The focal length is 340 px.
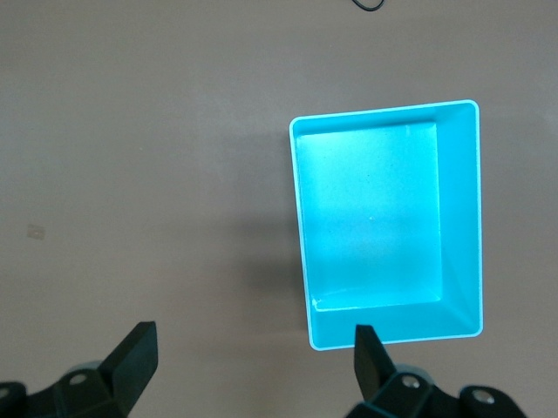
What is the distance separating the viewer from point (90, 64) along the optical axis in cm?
51.6

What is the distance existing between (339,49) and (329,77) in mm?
43

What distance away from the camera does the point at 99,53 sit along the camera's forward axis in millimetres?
513

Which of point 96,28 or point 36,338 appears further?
point 36,338

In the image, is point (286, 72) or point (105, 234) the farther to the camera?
point (105, 234)

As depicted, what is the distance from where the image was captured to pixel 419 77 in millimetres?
511

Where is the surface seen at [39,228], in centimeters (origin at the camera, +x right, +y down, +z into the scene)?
(-40.0, 3.0, 55.3)

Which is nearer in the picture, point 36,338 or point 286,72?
point 286,72

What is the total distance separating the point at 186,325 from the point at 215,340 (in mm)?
57

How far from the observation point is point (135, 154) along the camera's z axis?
0.534 metres

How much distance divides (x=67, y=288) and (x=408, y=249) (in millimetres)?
573

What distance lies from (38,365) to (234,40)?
0.643 meters

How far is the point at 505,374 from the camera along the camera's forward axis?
1.886 ft

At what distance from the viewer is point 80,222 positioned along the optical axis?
550 mm

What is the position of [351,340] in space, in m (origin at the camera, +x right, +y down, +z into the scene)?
(0.104, 0.192, 0.496)

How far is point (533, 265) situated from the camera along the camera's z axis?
0.548 meters

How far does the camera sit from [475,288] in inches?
18.35

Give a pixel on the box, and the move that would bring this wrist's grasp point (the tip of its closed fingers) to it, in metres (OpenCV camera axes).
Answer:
(461, 226), offset (0.271, -0.036, 0.321)
